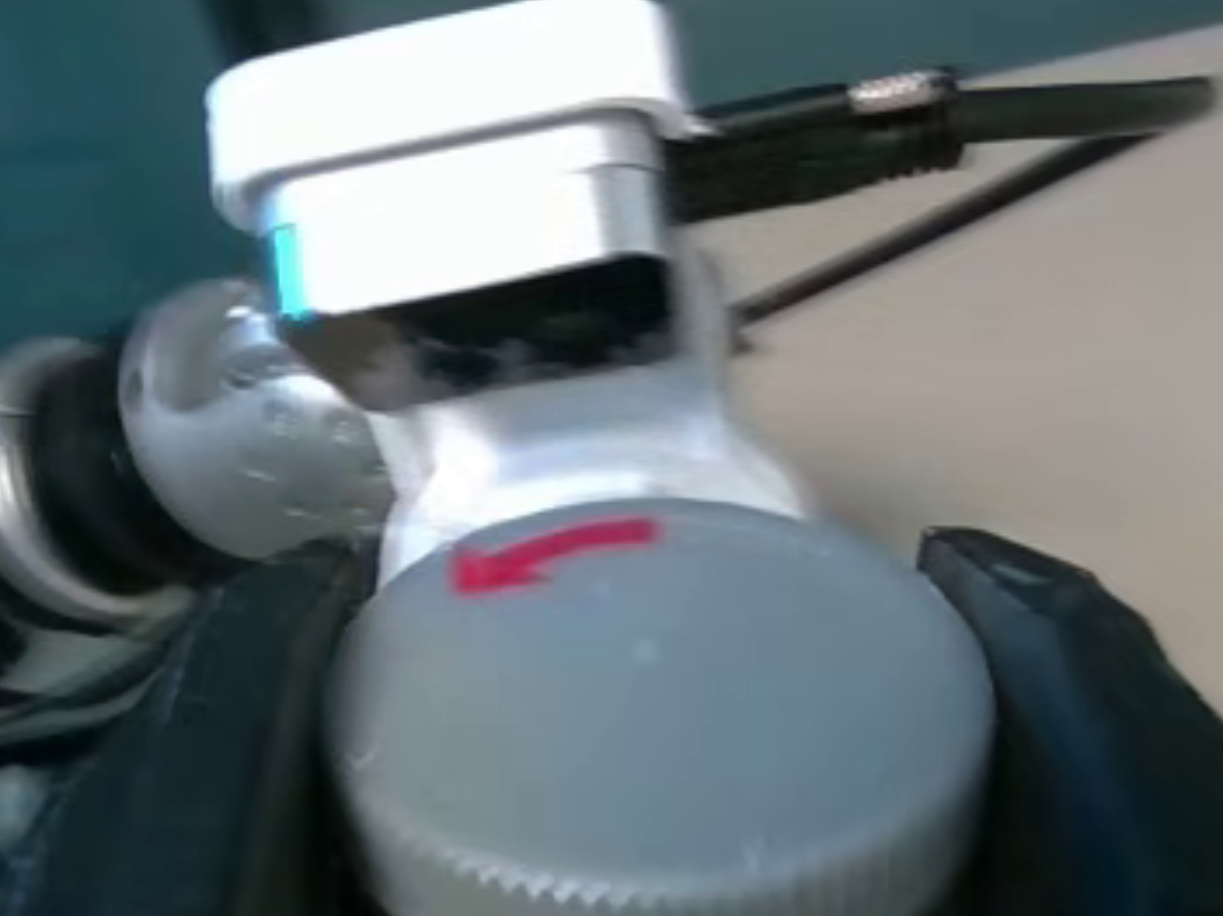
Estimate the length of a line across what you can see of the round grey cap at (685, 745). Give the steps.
Actual size: about 4.9 cm
Opposite edges: (332, 745), (987, 745)
Apparent size = 987 - 332 = 655 px
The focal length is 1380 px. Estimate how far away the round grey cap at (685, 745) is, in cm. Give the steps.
Depth = focal length * actual size / apparent size = 1380 * 4.9 / 655 = 10.3 cm
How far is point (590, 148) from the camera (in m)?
0.151
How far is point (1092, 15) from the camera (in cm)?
116.0
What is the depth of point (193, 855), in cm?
8.7
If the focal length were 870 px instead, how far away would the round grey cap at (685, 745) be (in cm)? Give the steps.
Depth = focal length * actual size / apparent size = 870 * 4.9 / 655 = 6.5 cm
